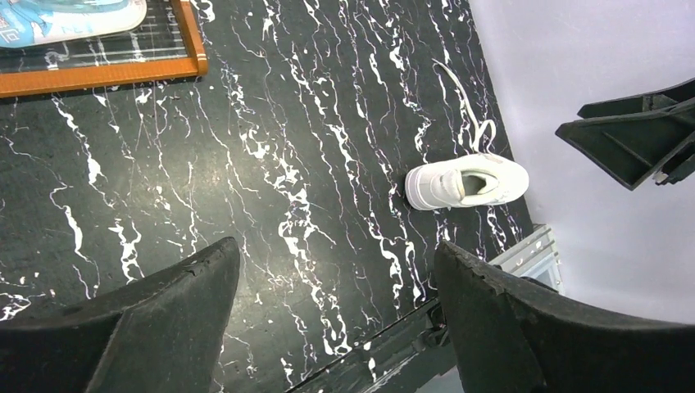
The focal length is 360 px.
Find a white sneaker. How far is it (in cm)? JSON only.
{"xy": [479, 179], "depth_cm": 56.4}
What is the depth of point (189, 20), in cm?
41.3
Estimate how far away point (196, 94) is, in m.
0.447
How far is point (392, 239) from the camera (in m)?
0.577
